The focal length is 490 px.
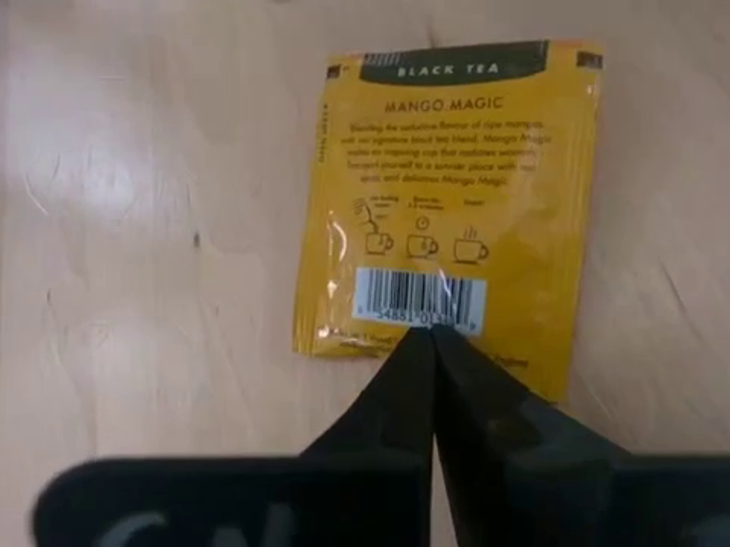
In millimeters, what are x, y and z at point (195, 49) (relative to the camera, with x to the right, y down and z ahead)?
(-55, -73, 161)

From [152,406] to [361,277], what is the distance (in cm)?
7.1

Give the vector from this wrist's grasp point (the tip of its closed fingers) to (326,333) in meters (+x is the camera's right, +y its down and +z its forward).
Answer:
(-0.023, -0.005, 0.001)

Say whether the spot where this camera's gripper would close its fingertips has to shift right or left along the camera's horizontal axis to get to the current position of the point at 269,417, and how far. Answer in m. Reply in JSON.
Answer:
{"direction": "left", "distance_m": 0.037}

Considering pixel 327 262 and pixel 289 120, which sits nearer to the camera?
pixel 327 262

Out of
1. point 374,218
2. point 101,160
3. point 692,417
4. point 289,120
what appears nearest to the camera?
point 692,417

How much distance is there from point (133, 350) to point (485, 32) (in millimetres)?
126

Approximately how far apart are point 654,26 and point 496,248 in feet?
0.189

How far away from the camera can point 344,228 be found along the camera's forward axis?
4.34 inches

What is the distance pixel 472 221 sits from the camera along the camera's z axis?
0.099 meters

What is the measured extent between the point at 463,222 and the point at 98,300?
0.381 ft

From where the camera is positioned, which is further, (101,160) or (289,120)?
(101,160)

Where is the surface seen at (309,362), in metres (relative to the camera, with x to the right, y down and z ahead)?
(-0.013, 0.021, 0.117)

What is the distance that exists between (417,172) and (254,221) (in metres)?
0.051

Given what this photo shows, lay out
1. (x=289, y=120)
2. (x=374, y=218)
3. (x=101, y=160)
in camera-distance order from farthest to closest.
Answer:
(x=101, y=160)
(x=289, y=120)
(x=374, y=218)

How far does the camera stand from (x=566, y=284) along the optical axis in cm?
9.2

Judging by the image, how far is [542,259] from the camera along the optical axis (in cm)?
9.4

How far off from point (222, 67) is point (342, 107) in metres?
0.061

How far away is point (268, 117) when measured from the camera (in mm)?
140

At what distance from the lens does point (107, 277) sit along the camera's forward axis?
0.504ft

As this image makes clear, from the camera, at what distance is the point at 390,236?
0.106 meters

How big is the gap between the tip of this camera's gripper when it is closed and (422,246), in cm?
2.5

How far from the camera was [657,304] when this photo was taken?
0.088 metres

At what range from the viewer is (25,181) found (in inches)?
7.33

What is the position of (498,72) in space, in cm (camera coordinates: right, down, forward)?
(2.8, -4.2, 10.1)

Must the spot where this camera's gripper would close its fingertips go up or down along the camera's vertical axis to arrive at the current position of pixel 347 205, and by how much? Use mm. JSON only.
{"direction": "up", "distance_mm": 34}

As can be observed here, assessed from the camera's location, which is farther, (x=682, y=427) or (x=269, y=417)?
(x=269, y=417)
